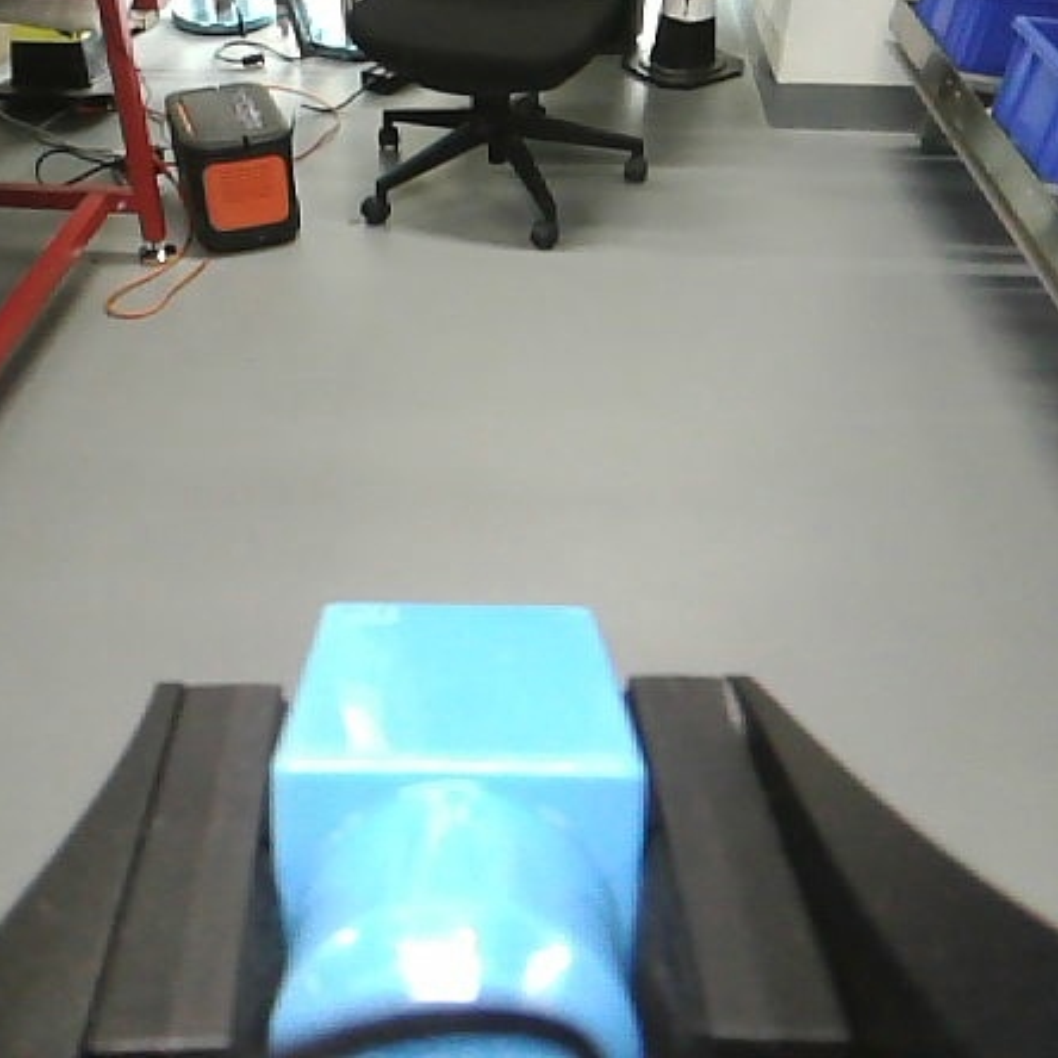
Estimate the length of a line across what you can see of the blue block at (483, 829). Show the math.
Physical size ≈ 3.0 cm
Endpoints: (273, 825), (643, 833)
Size in the image = √((643 − 273)² + (833 − 825)²) = 370 px
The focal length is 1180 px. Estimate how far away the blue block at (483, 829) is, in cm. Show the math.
Distance from the camera = focal length × physical size / size in the image = 1180 × 3.0 / 370 = 9.6 cm
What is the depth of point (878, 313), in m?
2.171
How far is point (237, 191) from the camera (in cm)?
232.3
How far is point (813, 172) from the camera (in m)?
2.613
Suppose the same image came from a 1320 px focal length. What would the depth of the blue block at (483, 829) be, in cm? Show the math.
Distance from the camera = focal length × physical size / size in the image = 1320 × 3.0 / 370 = 10.7 cm
